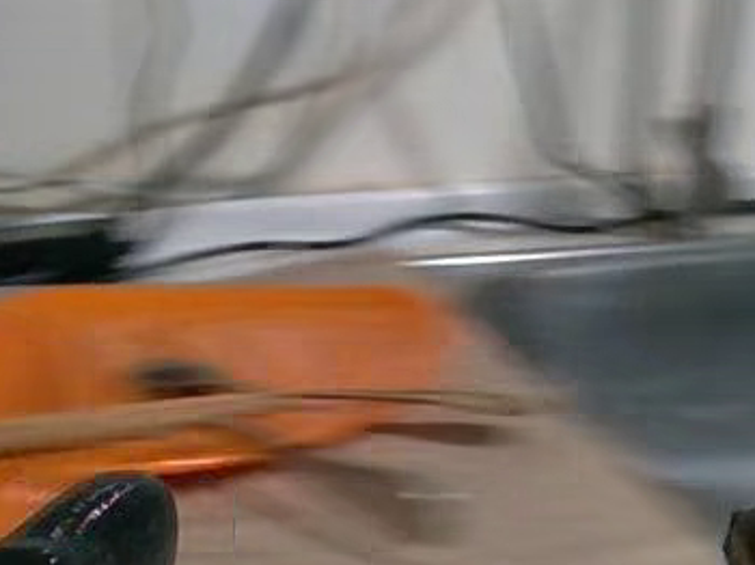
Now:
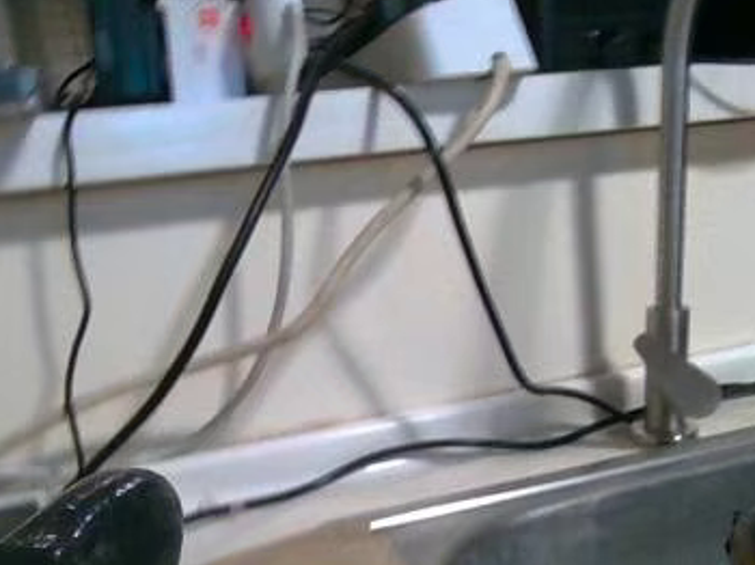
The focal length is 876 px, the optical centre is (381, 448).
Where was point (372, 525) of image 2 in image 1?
[409, 263]
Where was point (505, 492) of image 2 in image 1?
[525, 255]
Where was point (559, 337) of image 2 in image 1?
[602, 129]
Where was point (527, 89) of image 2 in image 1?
out of view
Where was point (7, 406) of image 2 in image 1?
[93, 128]
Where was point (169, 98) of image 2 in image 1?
out of view
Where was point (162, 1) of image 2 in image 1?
out of view
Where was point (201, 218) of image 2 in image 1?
out of view
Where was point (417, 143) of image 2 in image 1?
out of view
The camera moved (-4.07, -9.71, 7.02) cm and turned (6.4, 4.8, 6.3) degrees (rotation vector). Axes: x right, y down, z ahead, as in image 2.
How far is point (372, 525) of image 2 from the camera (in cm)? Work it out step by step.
Match in image 1: (409, 263)
Lens distortion: small
Without the rotation = (409, 263) rotated by (-6.4, -4.8, -6.3) degrees = (321, 365)
Parallax in y = 365 - 525 = -160 px
Pixels from centre = 365 - 448 = -83 px
Depth = (focal length * move down - pixels from centre * move ahead) / parallax = (876 * (-9.71) - (-83) * 7.02) / (-160) = (-8505.96 - (-582.66)) / (-160) = -7923.3 / (-160) = 49.5 cm
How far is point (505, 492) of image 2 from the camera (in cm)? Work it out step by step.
Match in image 1: (525, 255)
Lens distortion: small
Without the rotation = (525, 255) rotated by (-6.4, -4.8, -6.3) degrees = (433, 347)
Parallax in y = 347 - 492 = -145 px
Pixels from centre = 347 - 448 = -101 px
Depth = (focal length * move down - pixels from centre * move ahead) / parallax = (876 * (-9.71) - (-101) * 7.02) / (-145) = (-8505.96 - (-709.02)) / (-145) = -7796.94 / (-145) = 53.8 cm
